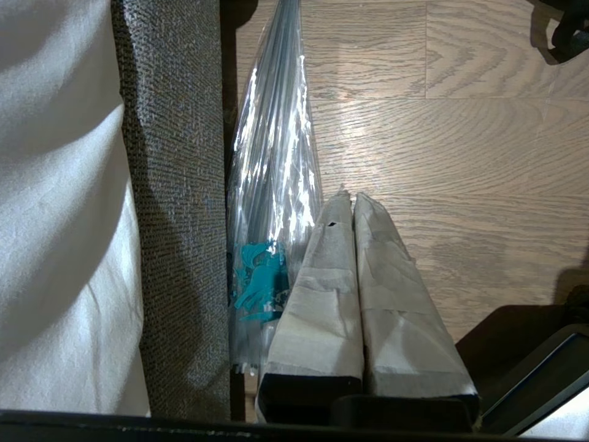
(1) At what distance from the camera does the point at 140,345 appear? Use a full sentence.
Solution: Measured from the camera, the point at 140,345 is 26.3 cm away.
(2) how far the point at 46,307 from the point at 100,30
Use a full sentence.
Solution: Measured point to point, the point at 46,307 and the point at 100,30 are 15.1 cm apart.
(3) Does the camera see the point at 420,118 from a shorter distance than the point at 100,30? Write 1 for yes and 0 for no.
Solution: 0
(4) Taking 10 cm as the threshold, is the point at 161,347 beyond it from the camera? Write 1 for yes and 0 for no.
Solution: 1
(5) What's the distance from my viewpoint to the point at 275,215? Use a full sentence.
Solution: From the look of it, the point at 275,215 is 50.1 cm from the camera.
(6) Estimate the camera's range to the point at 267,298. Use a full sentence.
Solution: In camera coordinates, the point at 267,298 has a depth of 47.3 cm.
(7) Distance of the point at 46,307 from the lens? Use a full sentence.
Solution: The camera is separated from the point at 46,307 by 18.1 cm.
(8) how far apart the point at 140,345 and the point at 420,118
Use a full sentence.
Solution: distance from the point at 140,345 to the point at 420,118 is roughly 45.2 cm
